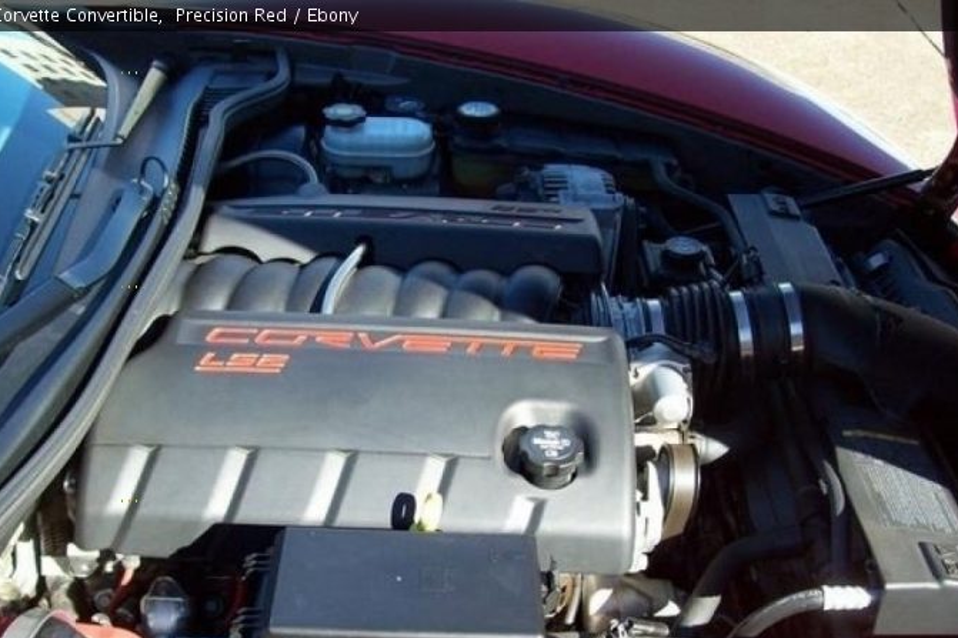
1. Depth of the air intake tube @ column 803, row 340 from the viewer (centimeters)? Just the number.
159.8
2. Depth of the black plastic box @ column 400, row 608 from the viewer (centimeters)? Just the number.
134.4
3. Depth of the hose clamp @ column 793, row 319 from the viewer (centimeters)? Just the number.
159.8
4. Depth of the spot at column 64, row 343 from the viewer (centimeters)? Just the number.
150.2
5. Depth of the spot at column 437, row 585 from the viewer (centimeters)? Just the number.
136.3
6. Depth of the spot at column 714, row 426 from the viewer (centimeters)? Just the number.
167.4
